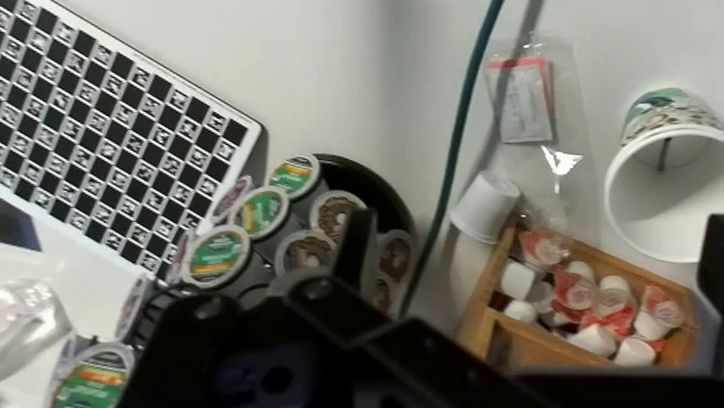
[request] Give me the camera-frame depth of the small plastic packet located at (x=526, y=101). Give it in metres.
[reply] Roughly 0.462 metres.
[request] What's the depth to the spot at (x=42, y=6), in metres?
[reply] Estimated at 0.578 metres.
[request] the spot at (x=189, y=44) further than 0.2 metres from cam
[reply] Yes.
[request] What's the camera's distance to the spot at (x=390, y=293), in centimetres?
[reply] The spot at (x=390, y=293) sits about 51.5 centimetres away.
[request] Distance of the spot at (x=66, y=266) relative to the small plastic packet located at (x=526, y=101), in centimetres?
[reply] approx 54.1 centimetres
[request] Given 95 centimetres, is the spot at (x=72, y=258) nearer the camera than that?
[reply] Yes.
